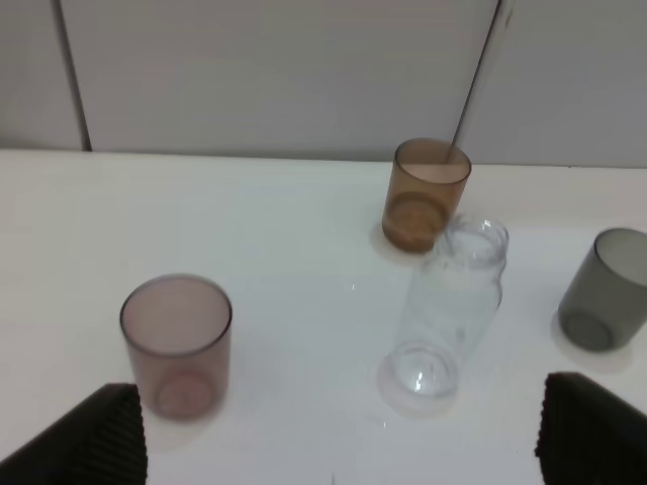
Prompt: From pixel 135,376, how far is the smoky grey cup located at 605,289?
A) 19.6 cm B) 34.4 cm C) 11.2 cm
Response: B

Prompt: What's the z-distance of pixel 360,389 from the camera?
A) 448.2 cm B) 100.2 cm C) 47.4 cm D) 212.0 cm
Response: C

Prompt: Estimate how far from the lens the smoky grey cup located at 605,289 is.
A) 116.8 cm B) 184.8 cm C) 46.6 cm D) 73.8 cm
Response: C

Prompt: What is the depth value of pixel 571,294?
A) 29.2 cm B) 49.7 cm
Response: B

